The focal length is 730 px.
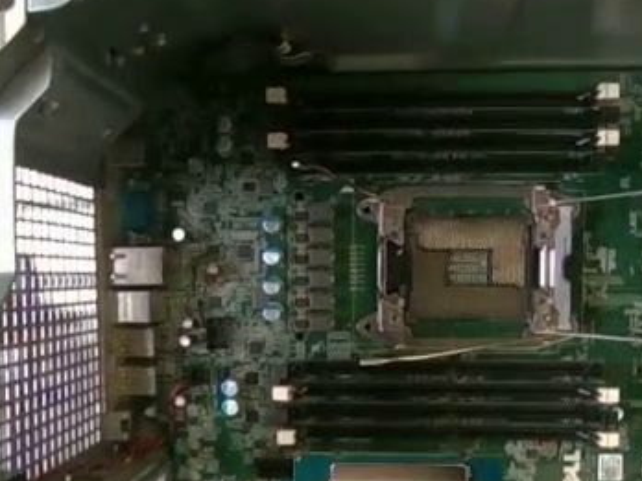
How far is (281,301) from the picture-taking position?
13.83 inches

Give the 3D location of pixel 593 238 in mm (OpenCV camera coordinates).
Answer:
(128, -1, 341)

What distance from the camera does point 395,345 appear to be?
344 millimetres

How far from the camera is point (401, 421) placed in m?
0.341

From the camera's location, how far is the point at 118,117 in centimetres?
29.6

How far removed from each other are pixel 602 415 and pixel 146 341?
8.51 inches

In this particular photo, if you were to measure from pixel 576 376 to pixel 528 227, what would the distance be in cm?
7.4

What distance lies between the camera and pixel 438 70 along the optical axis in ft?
1.145

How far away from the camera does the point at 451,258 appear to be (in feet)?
1.130

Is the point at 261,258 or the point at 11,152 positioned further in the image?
the point at 261,258

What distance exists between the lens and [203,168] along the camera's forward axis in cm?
35.9

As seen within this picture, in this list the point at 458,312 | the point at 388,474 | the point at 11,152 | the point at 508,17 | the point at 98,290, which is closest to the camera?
the point at 388,474

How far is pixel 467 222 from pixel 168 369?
16.0cm

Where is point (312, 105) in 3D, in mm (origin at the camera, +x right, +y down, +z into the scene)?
(-4, -62, 349)

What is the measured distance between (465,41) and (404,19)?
0.041 meters

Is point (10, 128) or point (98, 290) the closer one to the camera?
point (10, 128)

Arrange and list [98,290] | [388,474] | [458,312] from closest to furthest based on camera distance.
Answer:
[388,474]
[98,290]
[458,312]

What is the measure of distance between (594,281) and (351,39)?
0.157m

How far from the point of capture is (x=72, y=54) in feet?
0.788

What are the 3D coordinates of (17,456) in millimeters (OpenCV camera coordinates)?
(-96, 68, 225)

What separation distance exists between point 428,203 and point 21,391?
19.9 cm

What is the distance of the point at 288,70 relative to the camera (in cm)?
35.2

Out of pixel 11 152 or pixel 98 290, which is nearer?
pixel 11 152
